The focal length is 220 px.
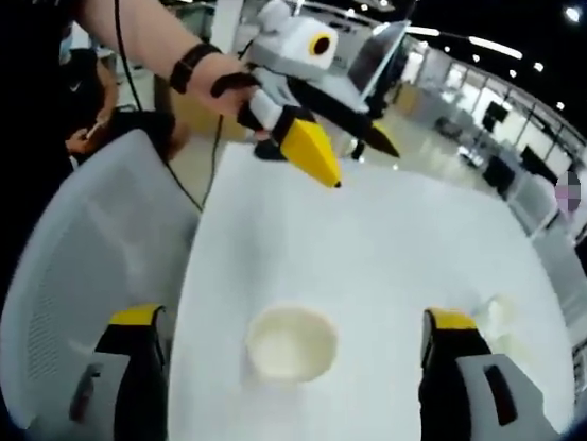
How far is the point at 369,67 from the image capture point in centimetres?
44.1

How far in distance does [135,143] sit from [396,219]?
48.2 centimetres

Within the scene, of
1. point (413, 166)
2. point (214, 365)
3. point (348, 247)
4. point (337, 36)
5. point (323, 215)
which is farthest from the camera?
point (413, 166)

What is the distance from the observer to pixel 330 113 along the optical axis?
23.4 centimetres

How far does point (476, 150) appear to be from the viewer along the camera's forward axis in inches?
153.08

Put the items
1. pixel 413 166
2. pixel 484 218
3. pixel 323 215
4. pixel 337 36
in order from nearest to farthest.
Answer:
pixel 337 36
pixel 323 215
pixel 484 218
pixel 413 166

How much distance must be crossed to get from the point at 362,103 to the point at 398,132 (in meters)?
3.899

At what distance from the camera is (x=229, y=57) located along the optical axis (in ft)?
0.626

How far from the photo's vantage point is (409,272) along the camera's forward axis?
35.4 cm

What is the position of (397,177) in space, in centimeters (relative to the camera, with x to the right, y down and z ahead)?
(29.1, -11.7, 57.6)

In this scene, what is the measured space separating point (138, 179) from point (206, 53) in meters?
0.169

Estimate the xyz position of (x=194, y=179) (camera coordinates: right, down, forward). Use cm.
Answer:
(-74.1, -30.7, 156.2)

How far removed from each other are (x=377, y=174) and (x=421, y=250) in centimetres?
24.6

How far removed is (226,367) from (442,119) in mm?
5954

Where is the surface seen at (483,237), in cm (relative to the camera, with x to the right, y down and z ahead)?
(55.4, 5.6, 48.5)

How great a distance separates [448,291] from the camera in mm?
337

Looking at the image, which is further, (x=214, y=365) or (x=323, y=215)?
(x=323, y=215)

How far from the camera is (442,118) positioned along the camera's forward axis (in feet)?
13.597

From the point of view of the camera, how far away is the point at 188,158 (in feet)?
5.594

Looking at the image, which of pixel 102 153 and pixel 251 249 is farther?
pixel 251 249

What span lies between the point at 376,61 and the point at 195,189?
1.414 metres

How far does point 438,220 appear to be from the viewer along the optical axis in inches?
19.02
